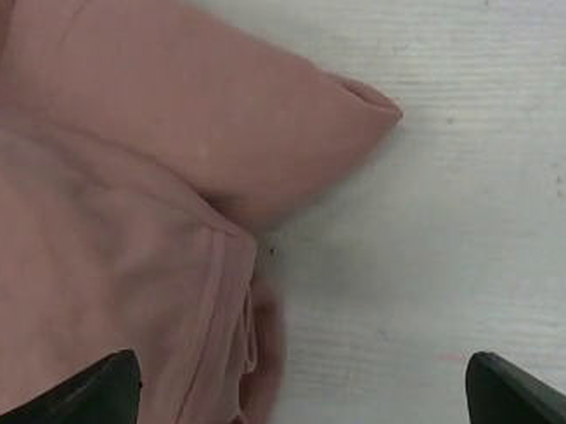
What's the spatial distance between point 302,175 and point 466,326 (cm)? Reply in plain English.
It's about 8.5 cm.
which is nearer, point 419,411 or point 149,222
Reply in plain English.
Point 149,222, by the look of it.
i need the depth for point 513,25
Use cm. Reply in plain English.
Its depth is about 24.3 cm.
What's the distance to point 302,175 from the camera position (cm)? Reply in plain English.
I'd estimate 23.4 cm.
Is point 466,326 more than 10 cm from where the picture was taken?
yes
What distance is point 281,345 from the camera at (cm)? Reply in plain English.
The depth is 26.1 cm.
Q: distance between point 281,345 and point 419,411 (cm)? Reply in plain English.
approx 6.0 cm
